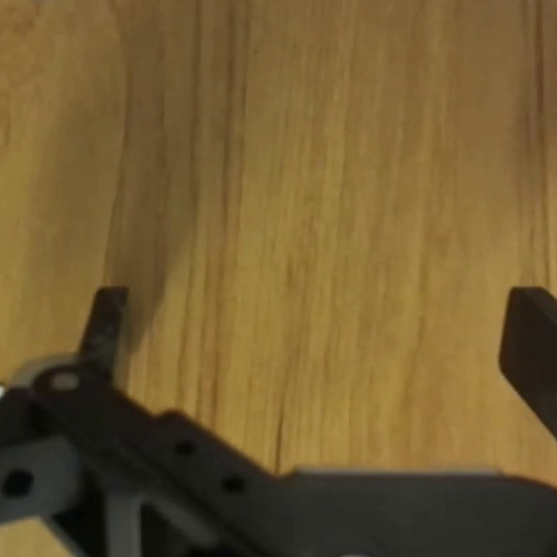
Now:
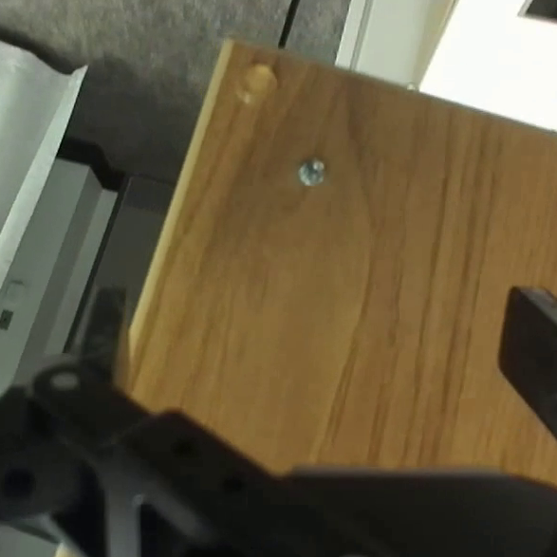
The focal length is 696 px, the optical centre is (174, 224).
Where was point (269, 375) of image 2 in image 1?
[29, 229]
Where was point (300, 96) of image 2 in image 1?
out of view
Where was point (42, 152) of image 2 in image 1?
out of view
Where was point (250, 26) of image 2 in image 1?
out of view
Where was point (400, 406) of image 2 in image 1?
[181, 236]
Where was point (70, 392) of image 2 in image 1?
on the gripper
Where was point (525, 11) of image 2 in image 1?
out of view
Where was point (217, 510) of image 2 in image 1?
on the gripper
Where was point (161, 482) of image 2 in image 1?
on the gripper
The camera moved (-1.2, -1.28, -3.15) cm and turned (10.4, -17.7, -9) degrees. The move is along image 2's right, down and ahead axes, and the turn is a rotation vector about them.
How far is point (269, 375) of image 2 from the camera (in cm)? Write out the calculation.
Match in image 1: (29, 229)
Lens distortion: small
With the camera's turn undone = (29, 229) rotated by (-10.4, 17.7, 9) degrees = (236, 350)
Parallax in x = 236 - 269 = -33 px
Pixels from centre = 236 - 174 = 62 px
Depth = (focal length * move right - pixels from centre * move ahead) / parallax = (696 * (-1.2) - 62 * (-3.15)) / (-33) = (-835.2 - (-195.3)) / (-33) = -639.9 / (-33) = 19.4 cm
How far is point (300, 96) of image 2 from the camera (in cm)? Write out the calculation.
Match in image 1: out of view, so can't triangulate
Depth: about 21.5 cm
